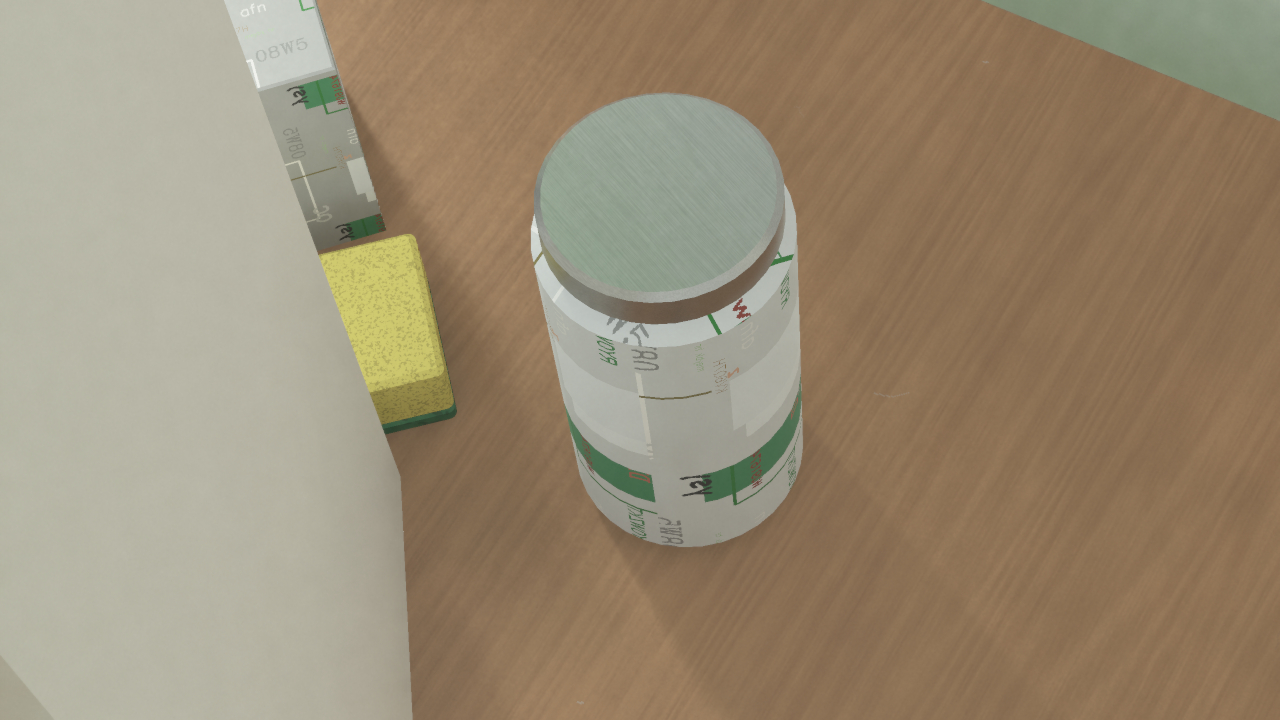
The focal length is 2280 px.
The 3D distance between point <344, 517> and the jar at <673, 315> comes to 10.4 cm.
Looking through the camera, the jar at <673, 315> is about 59.4 cm away.
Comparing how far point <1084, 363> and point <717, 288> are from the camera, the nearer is point <717, 288>.
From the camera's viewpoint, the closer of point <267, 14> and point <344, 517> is point <344, 517>.
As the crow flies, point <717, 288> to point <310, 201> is 21.5 cm.
